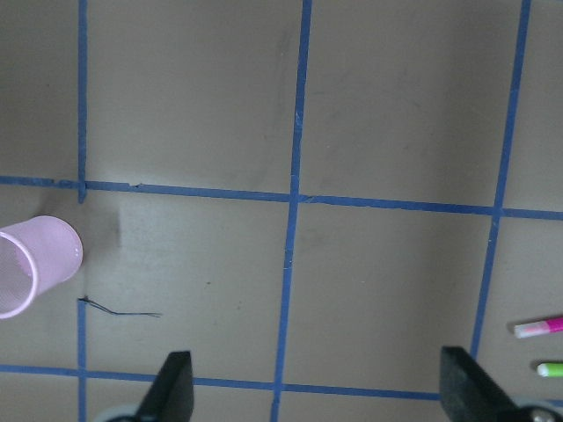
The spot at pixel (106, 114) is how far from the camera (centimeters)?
about 46.2cm
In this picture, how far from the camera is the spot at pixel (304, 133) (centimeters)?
about 46.5cm
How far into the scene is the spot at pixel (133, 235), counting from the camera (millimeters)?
about 484mm
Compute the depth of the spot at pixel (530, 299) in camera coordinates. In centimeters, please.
about 49.6cm
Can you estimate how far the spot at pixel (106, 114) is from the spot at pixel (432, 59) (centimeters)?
about 36.9cm
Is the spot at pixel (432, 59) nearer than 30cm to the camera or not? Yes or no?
no
